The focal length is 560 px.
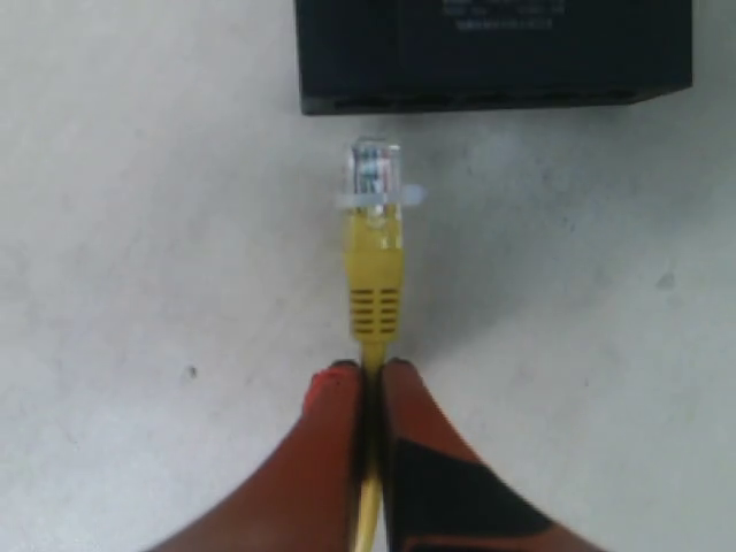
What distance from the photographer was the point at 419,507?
67 mm

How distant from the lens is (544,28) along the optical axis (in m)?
0.110

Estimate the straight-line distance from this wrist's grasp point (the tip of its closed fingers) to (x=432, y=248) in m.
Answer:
0.039

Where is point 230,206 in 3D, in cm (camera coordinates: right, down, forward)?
(-3.1, -1.0, 12.9)

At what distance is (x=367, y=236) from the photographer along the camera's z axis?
0.106m

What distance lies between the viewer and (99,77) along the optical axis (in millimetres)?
123

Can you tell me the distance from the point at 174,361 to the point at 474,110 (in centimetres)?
9.1

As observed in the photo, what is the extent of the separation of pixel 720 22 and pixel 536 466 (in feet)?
0.390

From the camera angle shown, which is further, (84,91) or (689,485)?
(689,485)

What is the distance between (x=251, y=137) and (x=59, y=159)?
0.041m

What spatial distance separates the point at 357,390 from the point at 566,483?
7.7 cm

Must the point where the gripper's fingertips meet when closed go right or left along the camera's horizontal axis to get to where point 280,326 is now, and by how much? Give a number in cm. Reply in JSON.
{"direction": "left", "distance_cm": 2.2}

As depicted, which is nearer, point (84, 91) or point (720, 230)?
point (84, 91)

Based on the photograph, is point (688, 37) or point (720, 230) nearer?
point (688, 37)

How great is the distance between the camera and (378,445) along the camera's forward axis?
104mm

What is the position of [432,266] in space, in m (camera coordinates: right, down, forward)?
(0.016, 0.004, 0.136)

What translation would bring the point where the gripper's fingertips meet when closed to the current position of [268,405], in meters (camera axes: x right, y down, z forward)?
(-0.025, 0.005, 0.014)

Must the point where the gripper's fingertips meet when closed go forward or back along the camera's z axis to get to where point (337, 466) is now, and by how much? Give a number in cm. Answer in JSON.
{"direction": "back", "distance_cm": 4.2}

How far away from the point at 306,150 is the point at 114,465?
84 mm

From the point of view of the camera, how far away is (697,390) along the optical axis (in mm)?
148

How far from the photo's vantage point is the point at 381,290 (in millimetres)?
109

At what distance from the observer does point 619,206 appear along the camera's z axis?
14.1 centimetres

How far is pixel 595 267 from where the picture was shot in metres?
0.141

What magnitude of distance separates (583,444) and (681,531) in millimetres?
38

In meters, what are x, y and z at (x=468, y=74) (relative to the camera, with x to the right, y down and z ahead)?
(0.020, -0.034, 0.110)
